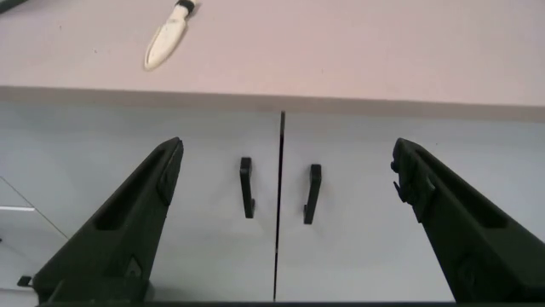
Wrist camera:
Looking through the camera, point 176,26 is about 31.9 centimetres away.
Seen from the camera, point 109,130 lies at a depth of 31.5 centimetres.
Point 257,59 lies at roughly 27.9 centimetres from the camera.
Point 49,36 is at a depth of 31.6 centimetres.
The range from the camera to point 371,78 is 25.6 centimetres.
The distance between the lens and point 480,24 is 31.5 centimetres.
